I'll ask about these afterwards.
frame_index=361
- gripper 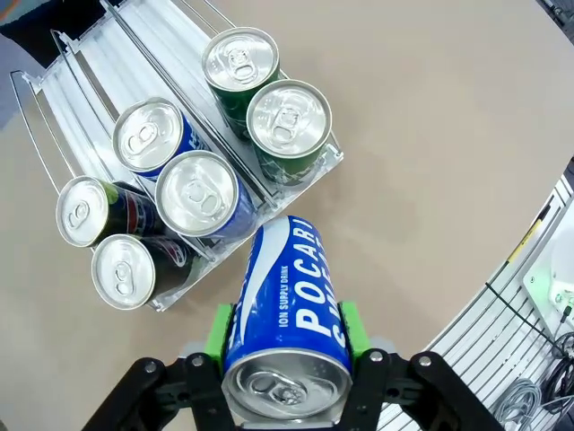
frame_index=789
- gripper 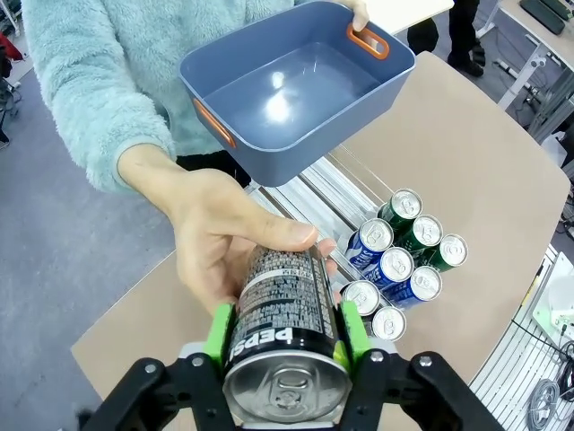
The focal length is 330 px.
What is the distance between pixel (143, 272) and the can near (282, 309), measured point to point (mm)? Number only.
1521
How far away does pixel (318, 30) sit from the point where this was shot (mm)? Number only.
471
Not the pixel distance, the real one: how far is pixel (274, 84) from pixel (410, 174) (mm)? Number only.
361
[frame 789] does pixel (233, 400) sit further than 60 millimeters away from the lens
yes
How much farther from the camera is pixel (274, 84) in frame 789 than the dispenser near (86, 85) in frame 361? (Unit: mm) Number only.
129
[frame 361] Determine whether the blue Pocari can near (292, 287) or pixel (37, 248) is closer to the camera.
blue Pocari can near (292, 287)
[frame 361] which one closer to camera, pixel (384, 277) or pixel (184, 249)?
pixel (184, 249)
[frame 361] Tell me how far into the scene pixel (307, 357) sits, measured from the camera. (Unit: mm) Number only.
99
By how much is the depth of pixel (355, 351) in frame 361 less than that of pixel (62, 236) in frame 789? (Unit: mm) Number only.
1364
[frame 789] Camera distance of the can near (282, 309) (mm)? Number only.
118
